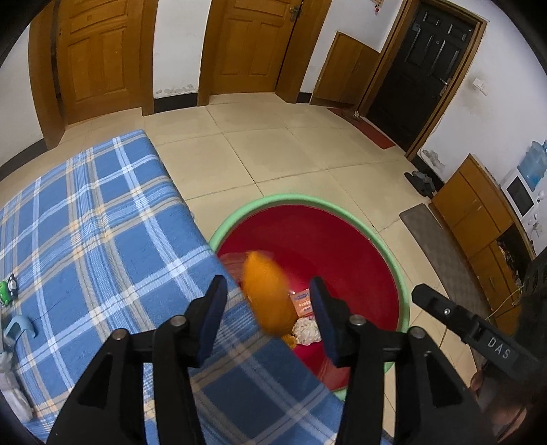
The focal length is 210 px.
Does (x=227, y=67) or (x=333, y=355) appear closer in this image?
(x=333, y=355)

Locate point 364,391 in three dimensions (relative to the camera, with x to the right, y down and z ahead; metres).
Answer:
(0.027, 0.047, 0.042)

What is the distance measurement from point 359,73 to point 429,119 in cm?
91.7

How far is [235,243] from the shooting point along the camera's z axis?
0.252m

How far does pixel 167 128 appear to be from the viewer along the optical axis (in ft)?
3.859

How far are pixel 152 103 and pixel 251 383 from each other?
171.7 cm

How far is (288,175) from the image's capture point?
1137mm

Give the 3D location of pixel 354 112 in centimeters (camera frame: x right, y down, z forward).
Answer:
(93.4, -128.2, 198.8)

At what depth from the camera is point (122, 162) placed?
21.2 cm

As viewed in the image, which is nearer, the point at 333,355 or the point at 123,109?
the point at 333,355

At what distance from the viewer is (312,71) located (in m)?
1.595

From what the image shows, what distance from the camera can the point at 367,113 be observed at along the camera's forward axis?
7.252 ft

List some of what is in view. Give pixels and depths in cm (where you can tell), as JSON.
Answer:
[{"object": "pink packet", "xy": [303, 303], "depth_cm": 39.4}, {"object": "paper wad", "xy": [306, 332], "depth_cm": 36.2}, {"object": "orange scrap", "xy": [268, 294]}]

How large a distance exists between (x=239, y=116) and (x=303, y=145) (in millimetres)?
543

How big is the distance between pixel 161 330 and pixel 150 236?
12.5 centimetres

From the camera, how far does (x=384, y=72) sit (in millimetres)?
1698

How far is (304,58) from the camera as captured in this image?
1445 mm
